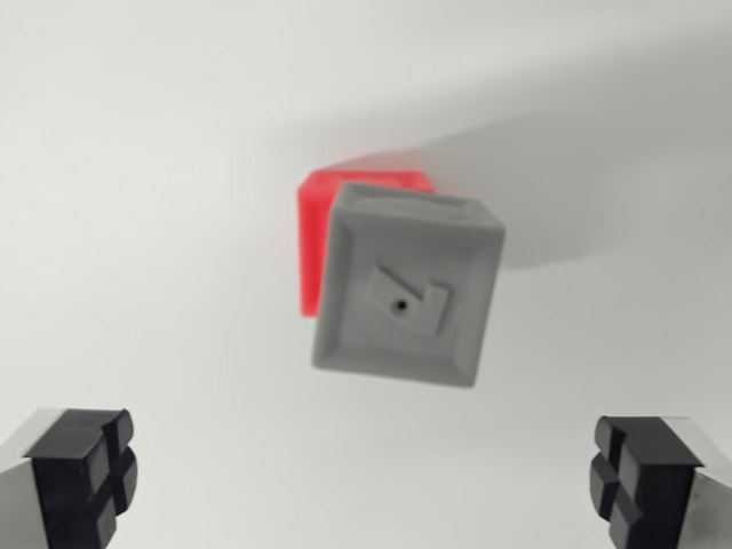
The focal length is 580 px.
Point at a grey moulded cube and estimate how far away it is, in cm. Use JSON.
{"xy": [413, 256], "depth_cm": 17.8}
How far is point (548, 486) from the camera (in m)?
0.321
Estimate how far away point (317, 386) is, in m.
0.305
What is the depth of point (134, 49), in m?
0.259
